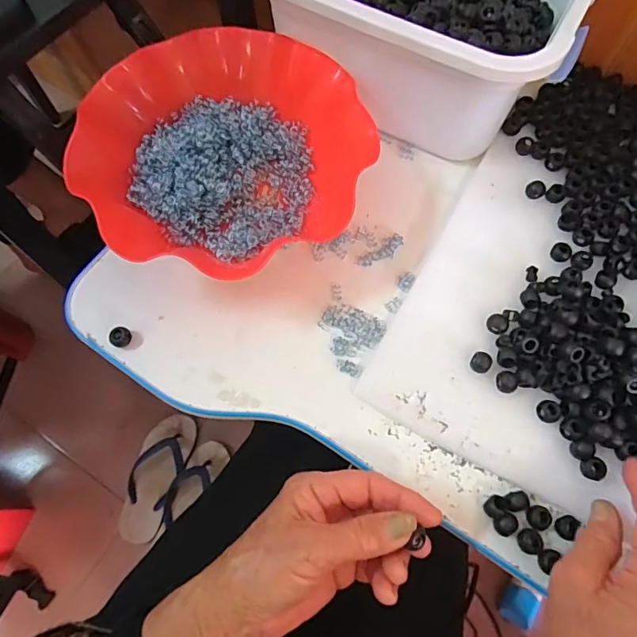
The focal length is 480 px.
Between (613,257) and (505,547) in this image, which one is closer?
(505,547)

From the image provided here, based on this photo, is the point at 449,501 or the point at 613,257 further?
the point at 613,257

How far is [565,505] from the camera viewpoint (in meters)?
0.325

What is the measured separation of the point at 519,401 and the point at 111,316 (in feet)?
1.035

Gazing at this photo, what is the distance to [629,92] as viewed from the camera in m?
0.446

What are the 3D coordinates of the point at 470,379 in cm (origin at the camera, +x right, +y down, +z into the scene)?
(11.1, 4.5, 35.1)

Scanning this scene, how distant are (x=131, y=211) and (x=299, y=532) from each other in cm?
26.8

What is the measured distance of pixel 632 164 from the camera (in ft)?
1.345

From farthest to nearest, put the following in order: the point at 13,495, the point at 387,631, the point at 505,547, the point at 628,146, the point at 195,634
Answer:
the point at 13,495
the point at 628,146
the point at 387,631
the point at 505,547
the point at 195,634

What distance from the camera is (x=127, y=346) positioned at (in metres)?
0.369

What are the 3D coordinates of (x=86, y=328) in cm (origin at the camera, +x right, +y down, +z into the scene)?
(-18.2, 0.8, 37.8)

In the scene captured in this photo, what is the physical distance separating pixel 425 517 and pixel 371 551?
0.129 feet

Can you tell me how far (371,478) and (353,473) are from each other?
11 mm

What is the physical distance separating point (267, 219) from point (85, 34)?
102.5cm

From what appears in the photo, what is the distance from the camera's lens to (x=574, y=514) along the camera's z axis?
321mm

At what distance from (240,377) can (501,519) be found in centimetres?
20.5

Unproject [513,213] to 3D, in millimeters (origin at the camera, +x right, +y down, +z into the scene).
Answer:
(164, -88, 404)

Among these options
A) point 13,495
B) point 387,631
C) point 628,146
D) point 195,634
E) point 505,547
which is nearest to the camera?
point 195,634

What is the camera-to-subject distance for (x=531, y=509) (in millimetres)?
322

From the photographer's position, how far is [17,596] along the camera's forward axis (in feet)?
2.884

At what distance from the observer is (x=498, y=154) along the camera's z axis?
0.423m

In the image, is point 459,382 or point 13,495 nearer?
point 459,382

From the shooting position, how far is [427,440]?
0.345m
